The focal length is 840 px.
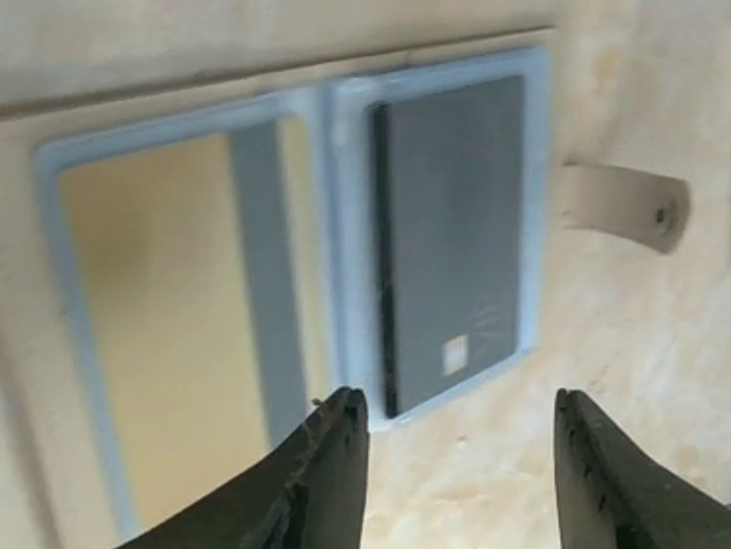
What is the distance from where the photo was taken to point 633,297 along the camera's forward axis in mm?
306

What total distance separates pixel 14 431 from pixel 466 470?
14.9 cm

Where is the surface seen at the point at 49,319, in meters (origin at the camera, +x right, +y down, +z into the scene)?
(-0.062, 0.009, 0.172)

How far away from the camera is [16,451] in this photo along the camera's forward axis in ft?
0.58

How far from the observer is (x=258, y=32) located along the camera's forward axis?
18.1cm

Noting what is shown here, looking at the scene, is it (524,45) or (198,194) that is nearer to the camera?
(198,194)

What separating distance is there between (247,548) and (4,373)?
108 mm

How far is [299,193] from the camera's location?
0.645 ft

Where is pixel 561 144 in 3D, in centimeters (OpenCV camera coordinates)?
(6.0, -4.0, 25.1)

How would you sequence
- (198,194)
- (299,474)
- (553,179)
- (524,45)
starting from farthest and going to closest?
(553,179) > (524,45) > (198,194) > (299,474)

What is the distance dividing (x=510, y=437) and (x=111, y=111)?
0.583 ft

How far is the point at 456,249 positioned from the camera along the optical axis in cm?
22.4

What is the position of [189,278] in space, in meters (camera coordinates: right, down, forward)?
(-0.038, 0.001, 0.188)

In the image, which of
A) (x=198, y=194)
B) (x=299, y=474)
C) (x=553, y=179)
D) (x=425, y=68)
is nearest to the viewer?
(x=299, y=474)

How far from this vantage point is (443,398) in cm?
24.0

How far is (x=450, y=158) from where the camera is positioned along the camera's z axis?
0.696ft

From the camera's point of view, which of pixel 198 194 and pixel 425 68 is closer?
pixel 198 194

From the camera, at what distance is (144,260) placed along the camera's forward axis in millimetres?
180

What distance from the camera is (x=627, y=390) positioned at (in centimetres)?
32.7

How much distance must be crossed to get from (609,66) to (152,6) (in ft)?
0.48

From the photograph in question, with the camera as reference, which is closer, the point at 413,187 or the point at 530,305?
the point at 413,187

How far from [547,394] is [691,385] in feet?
0.35

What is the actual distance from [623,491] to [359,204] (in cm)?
12.0
